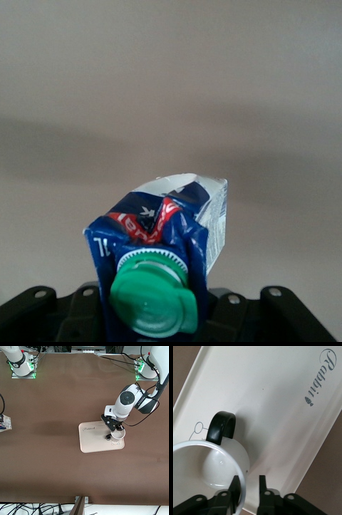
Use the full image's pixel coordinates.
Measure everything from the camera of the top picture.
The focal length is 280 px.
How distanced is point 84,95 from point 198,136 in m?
0.20

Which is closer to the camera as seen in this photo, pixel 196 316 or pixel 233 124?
pixel 196 316

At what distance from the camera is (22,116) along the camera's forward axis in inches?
17.89

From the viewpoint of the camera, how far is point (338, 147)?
493mm

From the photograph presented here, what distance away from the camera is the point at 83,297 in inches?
4.31

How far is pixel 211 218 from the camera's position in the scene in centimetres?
17.1

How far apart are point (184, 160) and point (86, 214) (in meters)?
0.22

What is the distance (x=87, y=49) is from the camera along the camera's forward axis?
415 millimetres

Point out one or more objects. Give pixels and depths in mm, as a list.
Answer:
- milk (180, 213): 118 mm

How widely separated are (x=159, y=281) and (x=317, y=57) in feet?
1.50

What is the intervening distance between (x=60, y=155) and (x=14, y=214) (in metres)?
0.16

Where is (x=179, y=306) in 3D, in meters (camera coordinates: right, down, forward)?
(0.003, 0.052, 0.104)

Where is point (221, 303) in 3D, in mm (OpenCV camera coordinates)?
(20, 52, 108)

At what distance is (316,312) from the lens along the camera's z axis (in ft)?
2.21

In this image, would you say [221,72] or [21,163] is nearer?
[221,72]

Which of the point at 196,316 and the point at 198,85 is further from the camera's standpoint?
the point at 198,85

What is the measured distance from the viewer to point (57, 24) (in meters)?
0.40

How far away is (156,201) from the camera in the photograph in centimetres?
14.0
